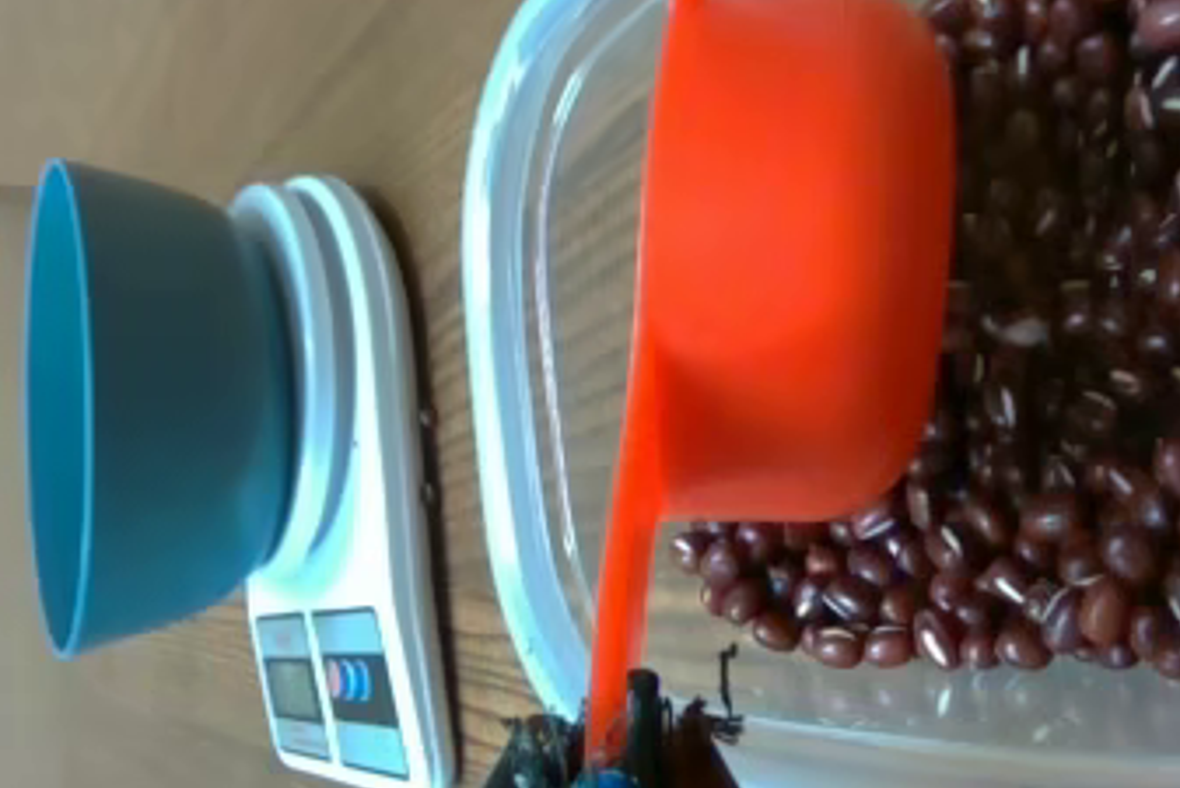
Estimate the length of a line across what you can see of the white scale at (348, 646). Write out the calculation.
Physical size ≈ 21.0 cm
Edge pixels: (299, 181), (362, 787)
Apparent size = √((362 − 299)² + (787 − 181)²) = 609 px
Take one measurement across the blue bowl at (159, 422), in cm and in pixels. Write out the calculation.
Physical size ≈ 13.9 cm
Edge pixels: (159, 187), (159, 625)
Apparent size = 625 − 187 = 438 px
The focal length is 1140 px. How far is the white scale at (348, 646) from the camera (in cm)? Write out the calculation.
Depth = focal length × physical size ÷ apparent size = 1140 × 21.0 ÷ 609 = 39.3 cm
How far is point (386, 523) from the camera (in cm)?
35.6
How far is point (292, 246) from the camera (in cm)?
37.5
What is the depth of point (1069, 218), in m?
0.142
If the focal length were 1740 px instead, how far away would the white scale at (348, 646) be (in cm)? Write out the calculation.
Depth = focal length × physical size ÷ apparent size = 1740 × 21.0 ÷ 609 = 60.0 cm
